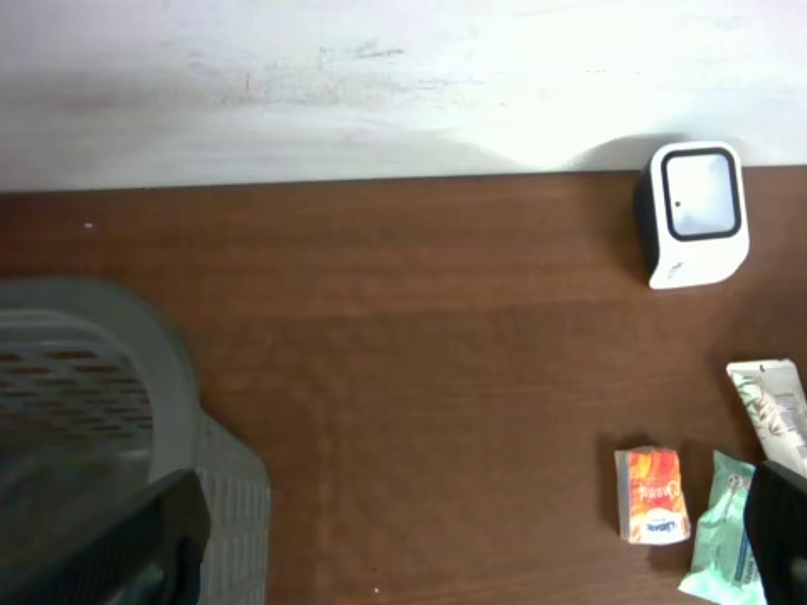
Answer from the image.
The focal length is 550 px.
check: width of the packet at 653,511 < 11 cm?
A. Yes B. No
A.
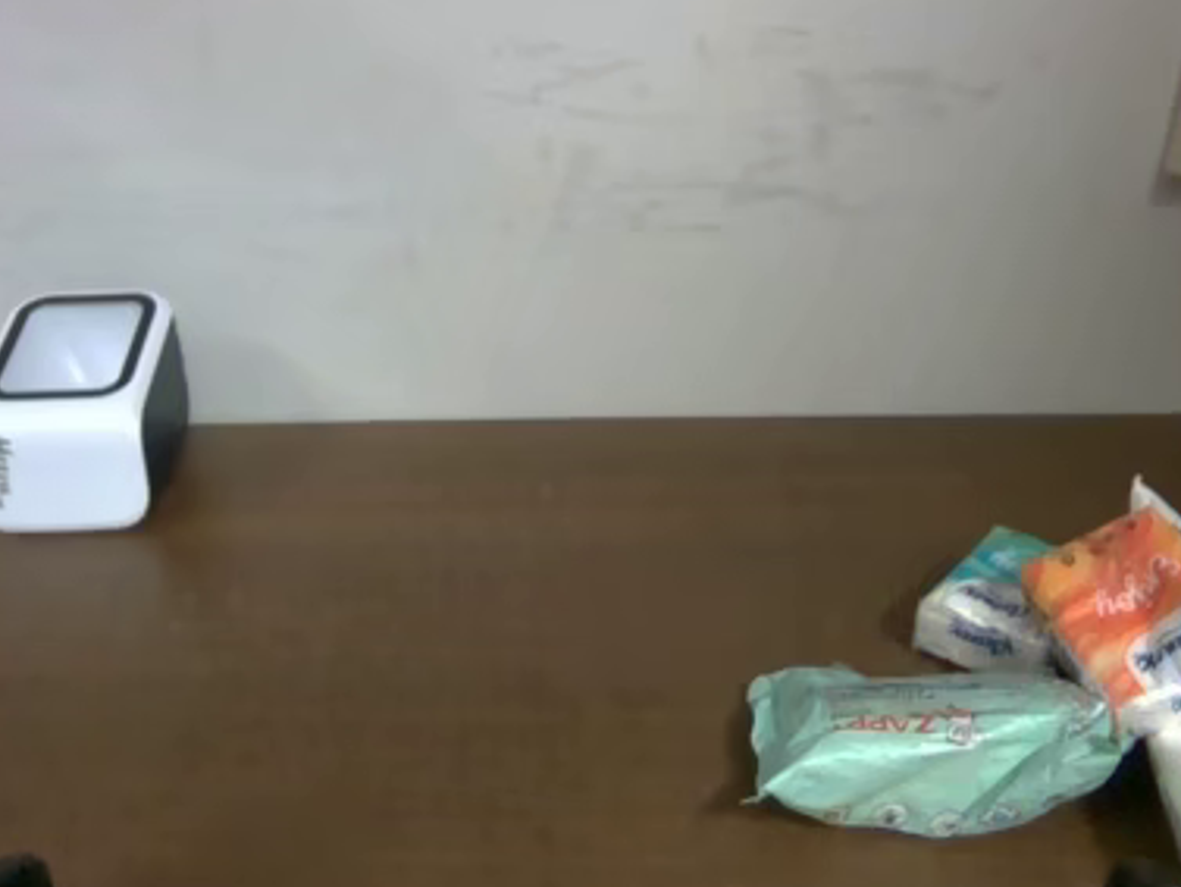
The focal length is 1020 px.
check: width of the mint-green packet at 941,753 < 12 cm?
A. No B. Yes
B.
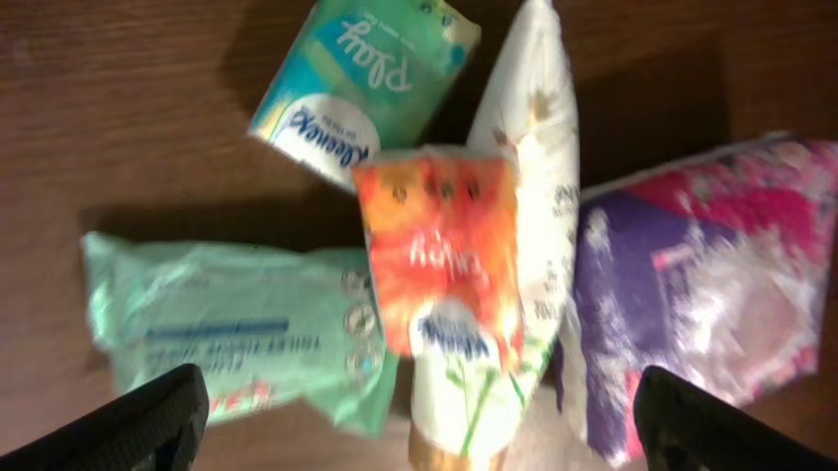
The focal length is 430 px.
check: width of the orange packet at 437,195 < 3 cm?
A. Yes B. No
B.
